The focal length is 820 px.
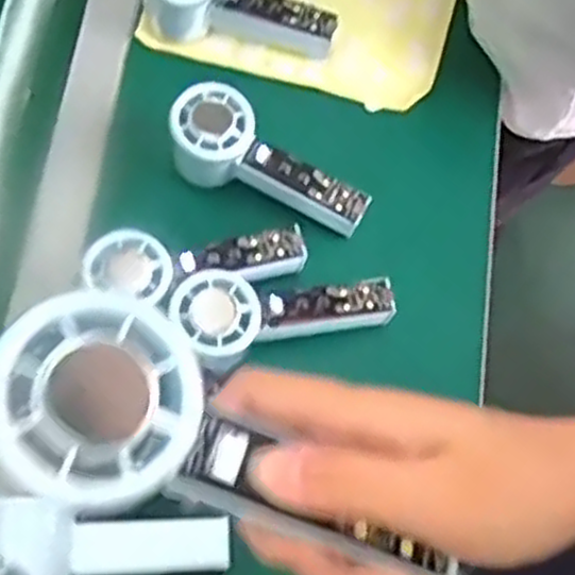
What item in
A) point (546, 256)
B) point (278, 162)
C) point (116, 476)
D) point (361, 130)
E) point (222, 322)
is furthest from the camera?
point (546, 256)

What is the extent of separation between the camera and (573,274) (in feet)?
4.519

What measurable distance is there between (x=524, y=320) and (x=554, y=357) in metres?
0.080

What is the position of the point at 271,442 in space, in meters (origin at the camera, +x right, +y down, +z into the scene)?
(-0.005, 0.046, 0.242)

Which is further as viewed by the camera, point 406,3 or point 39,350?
point 406,3

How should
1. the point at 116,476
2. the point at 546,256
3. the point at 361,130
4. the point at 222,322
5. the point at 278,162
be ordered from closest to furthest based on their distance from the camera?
the point at 116,476 < the point at 222,322 < the point at 278,162 < the point at 361,130 < the point at 546,256

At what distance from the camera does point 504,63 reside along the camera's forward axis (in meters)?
0.635

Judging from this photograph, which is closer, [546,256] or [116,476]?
[116,476]

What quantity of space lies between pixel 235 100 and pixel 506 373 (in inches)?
37.88

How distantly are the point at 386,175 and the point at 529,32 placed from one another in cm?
14.4

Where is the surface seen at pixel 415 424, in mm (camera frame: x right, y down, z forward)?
(38, 41, 248)

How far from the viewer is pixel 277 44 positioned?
623 millimetres

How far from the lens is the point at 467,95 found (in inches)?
24.50

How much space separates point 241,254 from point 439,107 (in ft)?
0.642

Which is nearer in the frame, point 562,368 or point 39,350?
point 39,350

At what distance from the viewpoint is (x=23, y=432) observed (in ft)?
0.688

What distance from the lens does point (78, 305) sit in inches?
8.80

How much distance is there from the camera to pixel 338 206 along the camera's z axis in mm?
568

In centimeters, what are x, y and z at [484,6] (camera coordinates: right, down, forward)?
(14.9, -21.3, 62.9)

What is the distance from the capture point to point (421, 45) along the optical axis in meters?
0.636

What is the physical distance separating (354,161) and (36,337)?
0.447 m

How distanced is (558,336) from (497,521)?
1.225 m

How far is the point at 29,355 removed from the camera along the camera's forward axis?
21.7cm
